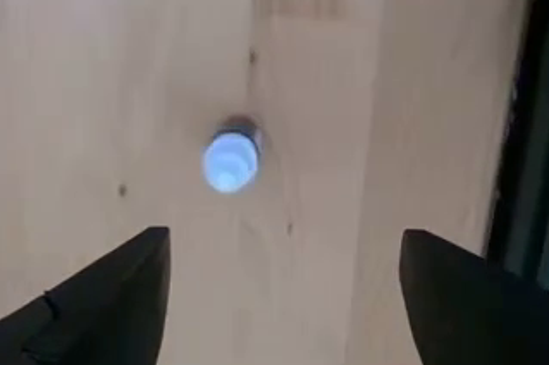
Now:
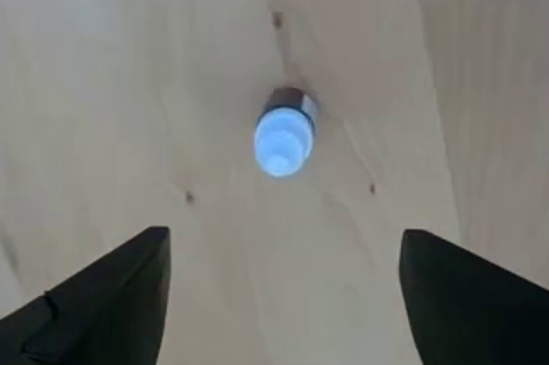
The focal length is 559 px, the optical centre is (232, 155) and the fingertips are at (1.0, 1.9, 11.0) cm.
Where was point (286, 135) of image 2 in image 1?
[236, 157]
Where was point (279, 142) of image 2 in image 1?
[229, 162]
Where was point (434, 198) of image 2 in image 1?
[339, 250]
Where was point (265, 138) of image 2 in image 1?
[217, 156]
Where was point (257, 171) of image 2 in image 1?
[199, 183]
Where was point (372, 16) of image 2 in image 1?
[332, 78]
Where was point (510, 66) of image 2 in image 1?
[429, 153]
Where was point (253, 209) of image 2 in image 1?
[179, 216]
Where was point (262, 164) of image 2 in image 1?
[209, 178]
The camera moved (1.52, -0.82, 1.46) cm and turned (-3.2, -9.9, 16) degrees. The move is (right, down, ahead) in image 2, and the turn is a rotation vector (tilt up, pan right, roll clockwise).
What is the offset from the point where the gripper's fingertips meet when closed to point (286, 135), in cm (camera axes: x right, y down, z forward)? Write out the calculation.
Same point in image 1: (236, 157)
Lens distortion: small
With the camera's turn undone = (236, 157) rotated by (3.2, 9.9, -16) degrees = (329, 111)
Disparity in x = 329 - 286 = 43 px
Pixels from centre = 329 - 232 = 97 px
Depth = (focal length × move right - pixels from centre × move ahead) / disparity = (559 × 1.52 - 97 × 1.46) / 43 = (849.68 - 141.62) / 43 = 708.06 / 43 = 16.5 cm
Right of the camera = (x - centre x) × depth / focal length = (286 - 232) × 16.5 / 559 = 1.6 cm
Down from the camera = (y - centre y) × depth / focal length = (135 - 155) × 16.5 / 559 = -0.6 cm
From the fingertips = (right, down, depth) - fingertips = (1.6, -0.6, 16.5) - (1.0, 1.9, 11.0) = (0.6, -2.5, 5.5) cm
Would the fingertips close on that exact spot? no
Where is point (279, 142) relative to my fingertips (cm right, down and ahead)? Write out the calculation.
Same point in image 1: (229, 162)
Lens distortion: small
With the camera's turn undone = (229, 162) rotated by (3.2, 9.9, -16) degrees = (323, 118)
Disparity in x = 323 - 279 = 44 px
Pixels from centre = 323 - 232 = 91 px
Depth = (focal length × move right - pixels from centre × move ahead) / disparity = (559 × 1.52 - 91 × 1.46) / 44 = (849.68 - 132.86) / 44 = 716.82 / 44 = 16.3 cm
Right of the camera = (x - centre x) × depth / focal length = (279 - 232) × 16.3 / 559 = 1.4 cm
Down from the camera = (y - centre y) × depth / focal length = (142 - 155) × 16.3 / 559 = -0.4 cm
From the fingertips = (right, down, depth) - fingertips = (1.4, -0.4, 16.3) - (1.0, 1.9, 11.0) = (0.4, -2.3, 5.3) cm
Would the fingertips close on that exact spot? no
